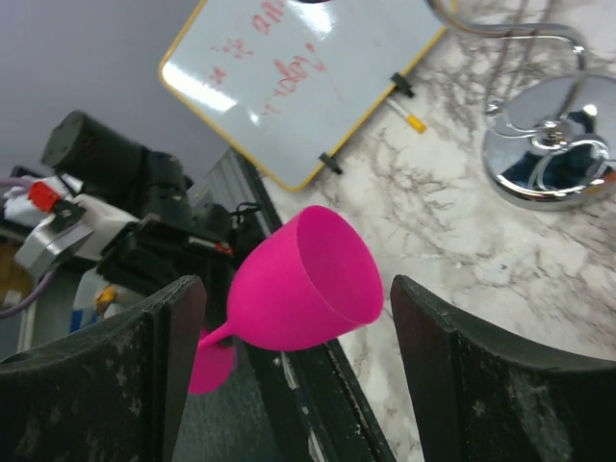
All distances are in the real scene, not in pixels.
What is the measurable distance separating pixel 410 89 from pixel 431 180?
14.3 centimetres

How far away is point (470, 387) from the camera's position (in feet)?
0.246

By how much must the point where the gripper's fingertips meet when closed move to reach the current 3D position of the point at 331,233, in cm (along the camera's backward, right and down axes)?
(-10.8, 2.0, -2.0)

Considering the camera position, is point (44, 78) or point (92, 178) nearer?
point (92, 178)

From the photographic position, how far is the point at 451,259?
0.424 m

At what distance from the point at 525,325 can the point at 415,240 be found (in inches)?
6.03

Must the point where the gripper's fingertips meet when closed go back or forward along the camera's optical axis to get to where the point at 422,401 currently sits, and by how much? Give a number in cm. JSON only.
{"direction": "back", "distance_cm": 4.1}

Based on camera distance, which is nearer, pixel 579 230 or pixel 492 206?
pixel 579 230

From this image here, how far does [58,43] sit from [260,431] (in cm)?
66.3

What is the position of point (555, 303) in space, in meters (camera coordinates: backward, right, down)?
(-0.345, 0.227, 0.065)

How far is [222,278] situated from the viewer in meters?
0.356

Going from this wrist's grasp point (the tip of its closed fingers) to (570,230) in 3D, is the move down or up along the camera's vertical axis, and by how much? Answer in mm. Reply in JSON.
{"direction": "up", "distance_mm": 23}

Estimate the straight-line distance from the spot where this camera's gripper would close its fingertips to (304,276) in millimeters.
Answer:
54

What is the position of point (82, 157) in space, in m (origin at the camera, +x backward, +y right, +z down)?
(-0.328, -0.201, -0.067)

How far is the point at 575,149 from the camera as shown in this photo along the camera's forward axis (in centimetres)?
35.8

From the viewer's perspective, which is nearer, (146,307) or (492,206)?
(146,307)

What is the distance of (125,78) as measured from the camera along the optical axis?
65.6 centimetres

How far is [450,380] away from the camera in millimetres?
85

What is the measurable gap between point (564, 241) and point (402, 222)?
0.583 ft

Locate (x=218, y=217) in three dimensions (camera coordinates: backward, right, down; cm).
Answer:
(-54.1, -13.3, -2.4)

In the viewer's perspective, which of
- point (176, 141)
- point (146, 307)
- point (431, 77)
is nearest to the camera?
point (146, 307)

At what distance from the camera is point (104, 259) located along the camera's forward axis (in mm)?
312

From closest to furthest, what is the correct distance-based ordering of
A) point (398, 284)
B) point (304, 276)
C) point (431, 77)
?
point (398, 284) < point (304, 276) < point (431, 77)

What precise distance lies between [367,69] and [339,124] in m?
0.084

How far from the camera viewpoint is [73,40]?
1.941ft

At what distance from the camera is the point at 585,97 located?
0.365 m

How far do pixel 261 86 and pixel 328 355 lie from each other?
0.392 metres
